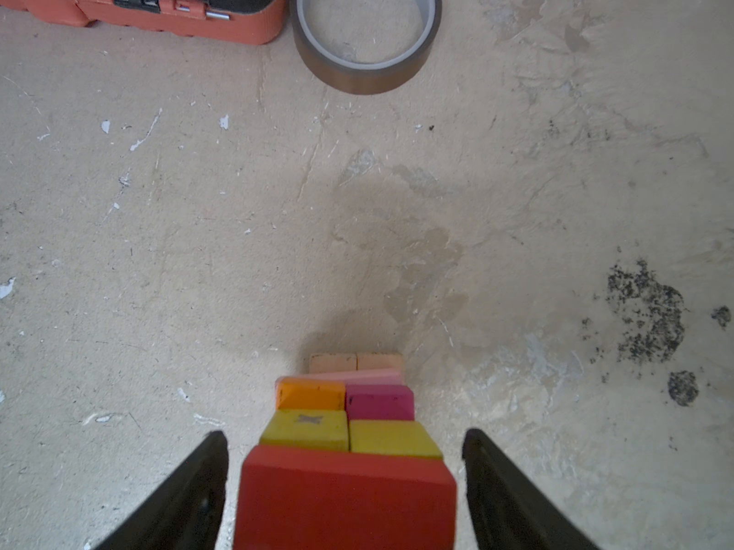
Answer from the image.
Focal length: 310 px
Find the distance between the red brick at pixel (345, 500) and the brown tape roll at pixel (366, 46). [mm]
226
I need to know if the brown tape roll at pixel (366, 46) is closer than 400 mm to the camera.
Yep.
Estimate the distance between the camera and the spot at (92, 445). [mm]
156
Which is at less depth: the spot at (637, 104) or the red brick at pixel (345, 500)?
red brick at pixel (345, 500)
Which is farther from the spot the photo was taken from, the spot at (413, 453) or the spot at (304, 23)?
spot at (304, 23)
